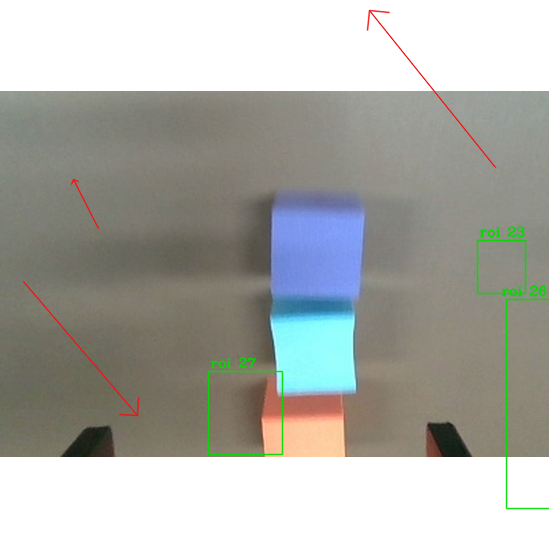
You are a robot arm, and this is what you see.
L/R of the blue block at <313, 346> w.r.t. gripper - right
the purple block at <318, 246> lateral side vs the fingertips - right
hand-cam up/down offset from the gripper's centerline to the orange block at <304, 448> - 13 cm down
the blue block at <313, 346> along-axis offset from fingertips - 21 cm
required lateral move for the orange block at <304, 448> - right
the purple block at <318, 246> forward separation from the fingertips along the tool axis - 19 cm
